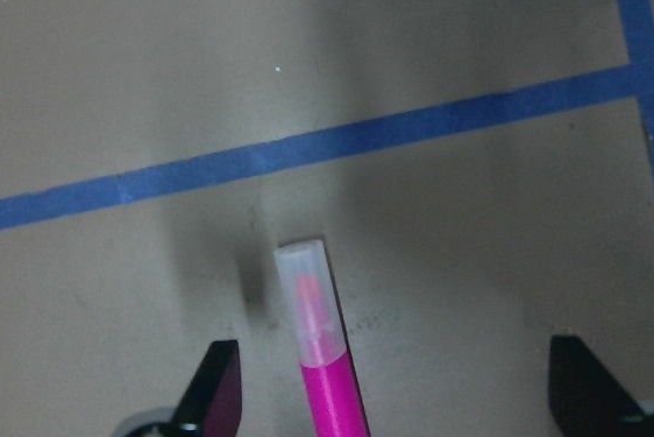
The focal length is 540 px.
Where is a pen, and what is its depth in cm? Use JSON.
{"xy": [332, 390], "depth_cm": 18.0}
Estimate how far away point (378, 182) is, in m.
0.178
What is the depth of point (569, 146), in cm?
17.4
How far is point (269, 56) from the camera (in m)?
0.174
